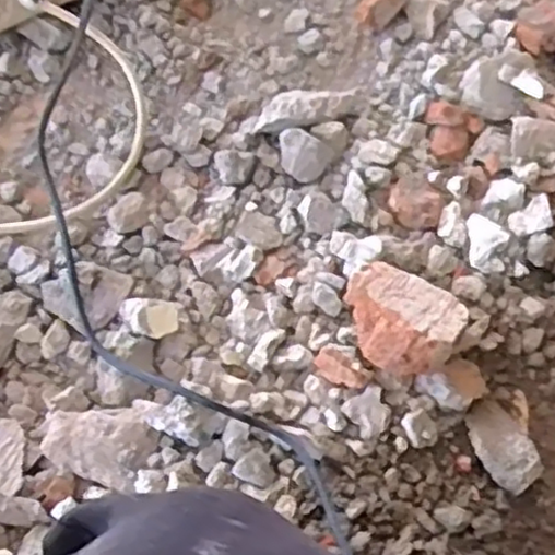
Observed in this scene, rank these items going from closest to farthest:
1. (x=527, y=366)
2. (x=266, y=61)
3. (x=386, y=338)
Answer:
(x=386, y=338), (x=527, y=366), (x=266, y=61)

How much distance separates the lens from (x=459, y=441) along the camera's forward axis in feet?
2.10

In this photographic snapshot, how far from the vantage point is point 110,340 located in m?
0.65

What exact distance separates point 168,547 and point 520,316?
0.48 meters

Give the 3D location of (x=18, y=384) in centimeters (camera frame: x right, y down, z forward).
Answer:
(-21.8, 8.9, 66.3)

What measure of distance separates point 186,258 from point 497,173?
0.29 metres

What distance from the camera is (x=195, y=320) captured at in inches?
26.76

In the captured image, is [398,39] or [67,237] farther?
[398,39]

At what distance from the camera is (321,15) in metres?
0.83

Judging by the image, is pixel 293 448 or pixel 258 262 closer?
pixel 293 448

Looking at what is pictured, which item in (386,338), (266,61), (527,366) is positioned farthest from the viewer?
(266,61)

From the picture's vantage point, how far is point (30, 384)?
0.66 meters

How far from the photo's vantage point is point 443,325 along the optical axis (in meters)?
0.62

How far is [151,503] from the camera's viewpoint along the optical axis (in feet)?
0.96

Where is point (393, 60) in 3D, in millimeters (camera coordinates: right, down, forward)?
(114, -212, 813)

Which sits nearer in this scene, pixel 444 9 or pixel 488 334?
pixel 488 334

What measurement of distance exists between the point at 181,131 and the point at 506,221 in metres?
0.30

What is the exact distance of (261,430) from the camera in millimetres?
626

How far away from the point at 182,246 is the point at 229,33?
0.796ft

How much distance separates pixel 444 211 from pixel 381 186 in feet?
0.20

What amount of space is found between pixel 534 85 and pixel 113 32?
1.321ft

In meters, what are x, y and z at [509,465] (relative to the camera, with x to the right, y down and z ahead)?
(0.180, 0.147, 0.622)

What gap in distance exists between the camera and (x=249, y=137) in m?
0.75
